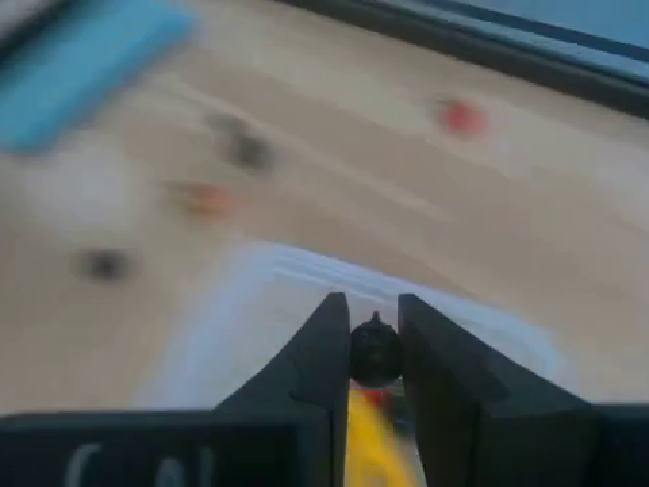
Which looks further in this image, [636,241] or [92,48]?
[92,48]

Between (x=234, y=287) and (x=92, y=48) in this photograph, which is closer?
(x=234, y=287)

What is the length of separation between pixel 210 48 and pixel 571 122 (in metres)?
0.355

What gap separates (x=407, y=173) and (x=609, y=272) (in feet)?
0.506

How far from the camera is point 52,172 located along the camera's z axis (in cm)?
41.3

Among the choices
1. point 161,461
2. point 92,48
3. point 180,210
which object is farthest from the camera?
point 92,48

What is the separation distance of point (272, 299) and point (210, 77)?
0.837 feet

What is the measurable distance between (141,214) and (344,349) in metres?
0.334

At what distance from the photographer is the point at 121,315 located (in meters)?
0.322

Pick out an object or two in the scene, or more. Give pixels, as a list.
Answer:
- tupperware [314,290]

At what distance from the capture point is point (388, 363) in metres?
0.111

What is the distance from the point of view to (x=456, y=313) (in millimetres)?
281

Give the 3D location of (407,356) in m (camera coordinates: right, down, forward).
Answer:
(0.019, 0.026, 0.100)

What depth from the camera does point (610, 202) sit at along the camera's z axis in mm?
300

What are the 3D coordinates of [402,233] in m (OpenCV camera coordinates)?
(0.056, -0.007, 0.317)

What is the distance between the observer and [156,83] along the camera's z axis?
45.1cm

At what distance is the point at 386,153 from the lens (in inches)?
13.99

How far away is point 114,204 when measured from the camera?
1.241 feet
